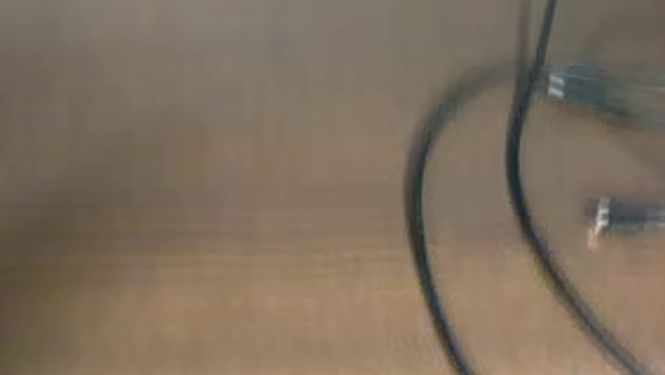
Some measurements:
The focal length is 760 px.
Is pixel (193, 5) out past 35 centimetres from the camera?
Yes.
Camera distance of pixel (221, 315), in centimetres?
Roughly 41.1 centimetres.
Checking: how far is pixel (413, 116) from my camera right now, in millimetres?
Roughly 476 millimetres.
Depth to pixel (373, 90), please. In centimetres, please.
Roughly 48.6 centimetres.
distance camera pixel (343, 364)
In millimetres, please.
Roughly 398 millimetres.
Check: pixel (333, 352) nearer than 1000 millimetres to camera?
Yes.
